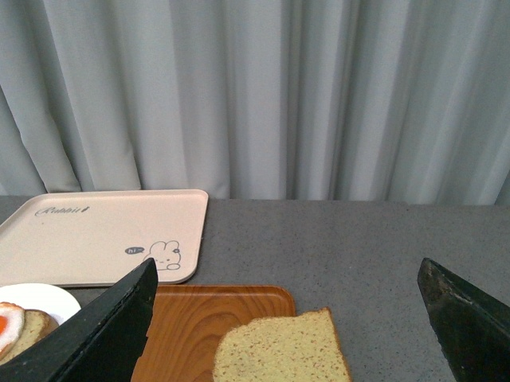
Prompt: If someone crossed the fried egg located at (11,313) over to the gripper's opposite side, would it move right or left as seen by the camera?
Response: right

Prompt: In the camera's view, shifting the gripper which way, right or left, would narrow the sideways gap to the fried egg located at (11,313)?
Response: left

